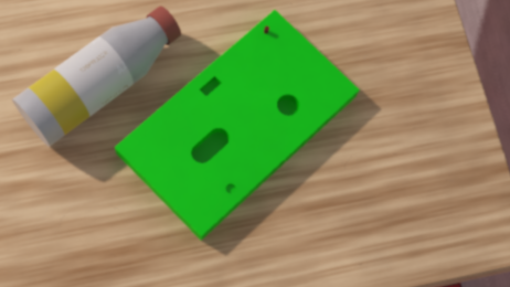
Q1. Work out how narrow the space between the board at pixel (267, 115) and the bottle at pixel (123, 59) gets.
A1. Approximately 2.9 cm.

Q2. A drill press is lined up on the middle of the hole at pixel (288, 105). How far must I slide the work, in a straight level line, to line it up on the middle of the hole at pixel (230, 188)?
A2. Approximately 8.7 cm.

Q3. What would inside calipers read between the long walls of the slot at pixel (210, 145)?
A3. Approximately 1.7 cm.

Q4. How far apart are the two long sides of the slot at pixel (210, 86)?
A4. Approximately 0.9 cm.

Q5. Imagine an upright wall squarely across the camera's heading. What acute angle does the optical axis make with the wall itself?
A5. Approximately 20°.

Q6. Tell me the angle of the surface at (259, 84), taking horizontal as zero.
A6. Approximately 0°.

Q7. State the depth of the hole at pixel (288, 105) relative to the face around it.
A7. Approximately 1.1 cm.

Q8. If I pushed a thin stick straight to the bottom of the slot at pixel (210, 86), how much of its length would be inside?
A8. Approximately 0.7 cm.

